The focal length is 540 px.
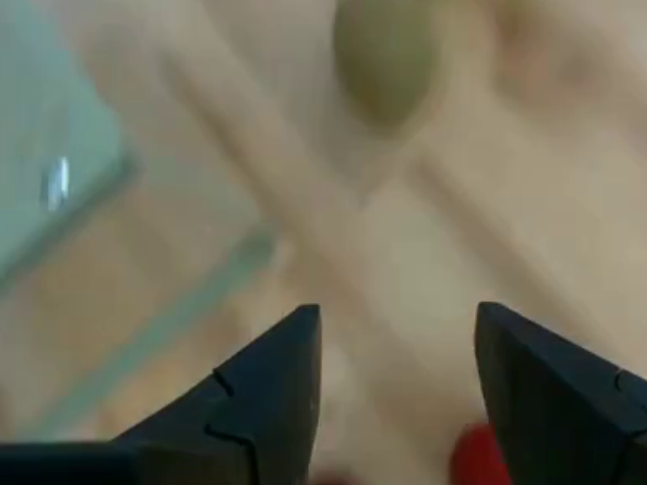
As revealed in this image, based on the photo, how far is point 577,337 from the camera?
0.800 feet

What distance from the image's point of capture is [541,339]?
0.09 meters

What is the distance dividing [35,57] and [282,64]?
15.9 cm

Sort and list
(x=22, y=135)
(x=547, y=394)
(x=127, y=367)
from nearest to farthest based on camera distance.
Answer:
(x=547, y=394) < (x=22, y=135) < (x=127, y=367)

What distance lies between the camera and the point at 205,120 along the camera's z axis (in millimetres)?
317

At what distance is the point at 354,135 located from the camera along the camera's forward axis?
0.29 metres

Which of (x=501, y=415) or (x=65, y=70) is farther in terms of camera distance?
(x=65, y=70)

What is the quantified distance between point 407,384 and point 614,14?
0.22 meters

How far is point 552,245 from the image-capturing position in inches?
10.03

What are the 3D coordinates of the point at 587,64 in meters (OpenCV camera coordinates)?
(0.135, -0.091, 0.268)

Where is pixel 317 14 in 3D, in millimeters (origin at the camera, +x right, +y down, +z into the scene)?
(-3, -132, 313)

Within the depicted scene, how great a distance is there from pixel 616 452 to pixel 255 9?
0.32 meters

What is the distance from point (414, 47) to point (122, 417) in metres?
0.24

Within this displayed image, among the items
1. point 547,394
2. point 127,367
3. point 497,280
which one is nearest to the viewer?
point 547,394

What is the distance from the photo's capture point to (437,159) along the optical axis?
0.28 meters

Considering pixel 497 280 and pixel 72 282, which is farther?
pixel 72 282

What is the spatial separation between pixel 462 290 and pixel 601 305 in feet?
0.21

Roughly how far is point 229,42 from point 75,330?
0.19 m

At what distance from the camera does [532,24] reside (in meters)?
0.28

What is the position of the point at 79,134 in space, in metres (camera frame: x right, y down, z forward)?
(-0.072, -0.032, 0.165)

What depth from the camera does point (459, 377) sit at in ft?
0.83

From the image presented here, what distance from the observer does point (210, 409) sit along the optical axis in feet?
0.22
